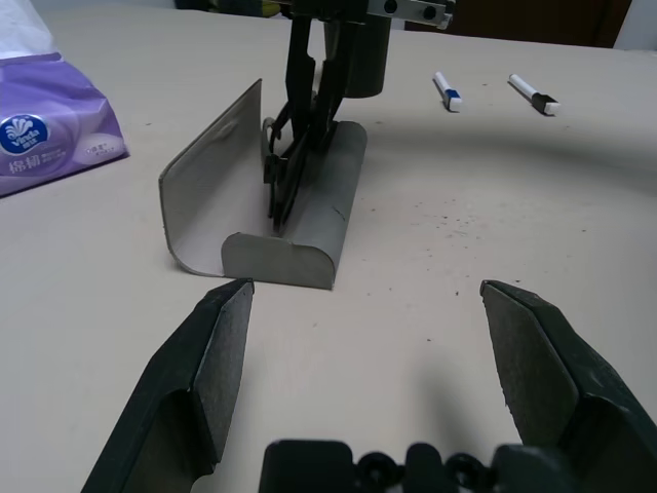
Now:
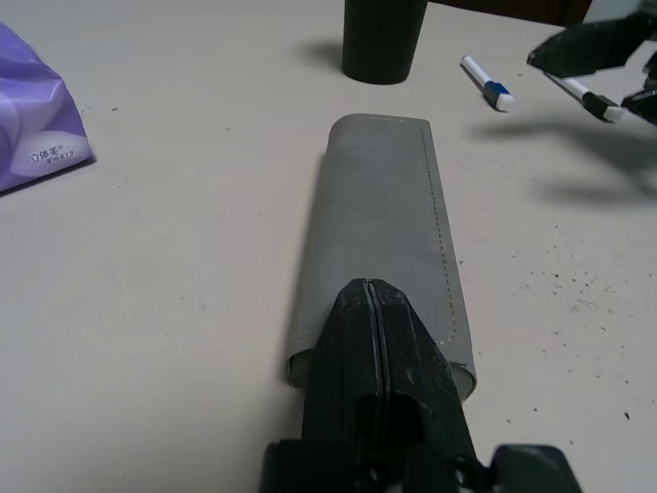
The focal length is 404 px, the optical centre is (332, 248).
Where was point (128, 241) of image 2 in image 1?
[143, 200]
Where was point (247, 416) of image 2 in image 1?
[196, 286]
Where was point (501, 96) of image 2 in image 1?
[452, 99]
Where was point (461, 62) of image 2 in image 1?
[433, 76]
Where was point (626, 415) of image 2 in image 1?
[456, 293]
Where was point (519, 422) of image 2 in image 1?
[375, 295]
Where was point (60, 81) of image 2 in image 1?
[105, 99]
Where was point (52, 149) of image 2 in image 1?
[100, 145]
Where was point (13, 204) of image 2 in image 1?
[73, 182]
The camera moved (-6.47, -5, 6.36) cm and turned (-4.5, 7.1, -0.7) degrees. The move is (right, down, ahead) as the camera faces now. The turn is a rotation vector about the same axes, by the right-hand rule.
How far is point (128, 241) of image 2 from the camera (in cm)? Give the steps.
Match in image 1: (143, 200)
Lens distortion: small
Corrected for the turn = (143, 200) rotated by (4.5, -7.1, 0.7) degrees = (76, 160)
Parallax in y = 160 - 241 = -81 px
Pixels from centre = 160 - 248 = -88 px
Depth = (focal length * move down - pixels from centre * move ahead) / parallax = (404 * (-5) - (-88) * 6.36) / (-81) = (-2020 - (-559.68)) / (-81) = -1460.32 / (-81) = 18.0 cm
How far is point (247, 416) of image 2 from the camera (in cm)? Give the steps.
Match in image 1: (196, 286)
Lens distortion: small
Corrected for the turn = (196, 286) rotated by (4.5, -7.1, 0.7) degrees = (138, 253)
Parallax in y = 253 - 416 = -163 px
Pixels from centre = 253 - 248 = 5 px
Depth = (focal length * move down - pixels from centre * move ahead) / parallax = (404 * (-5) - 5 * 6.36) / (-163) = (-2020 - 31.8) / (-163) = -2051.8 / (-163) = 12.6 cm
